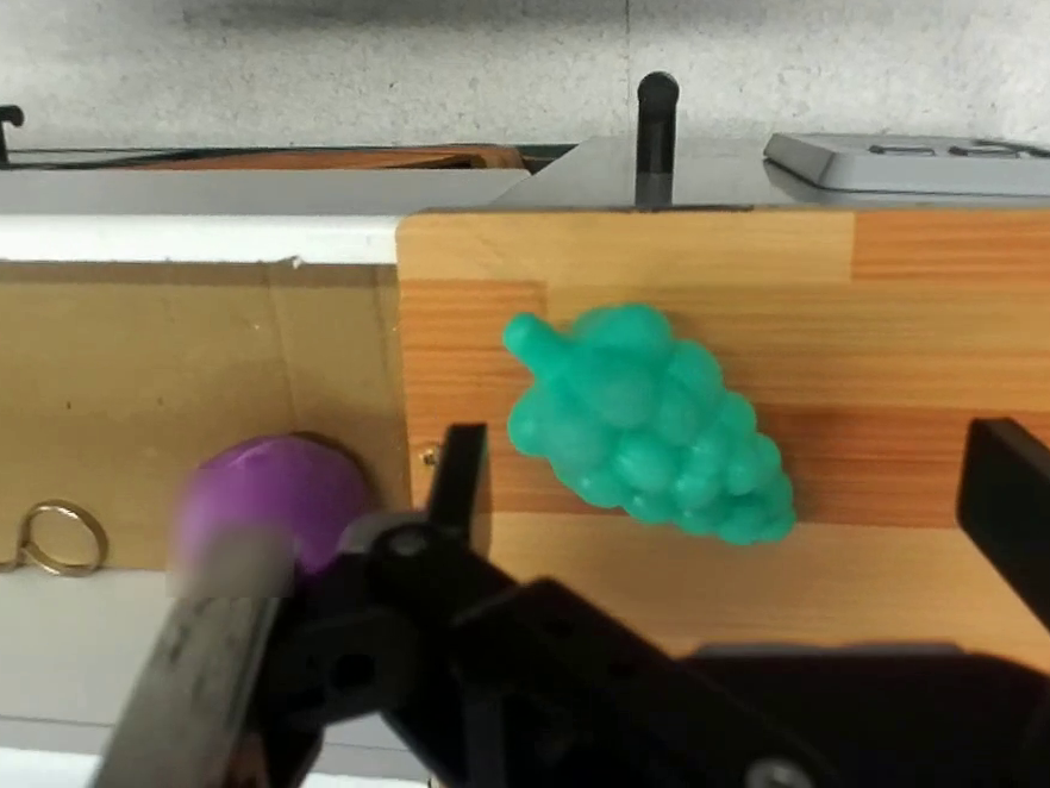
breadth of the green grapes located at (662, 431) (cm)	4.2
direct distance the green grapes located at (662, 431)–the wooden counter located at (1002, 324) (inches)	3.4
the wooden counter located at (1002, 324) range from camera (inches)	8.0
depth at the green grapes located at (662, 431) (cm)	18.0
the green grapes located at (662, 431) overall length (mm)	82
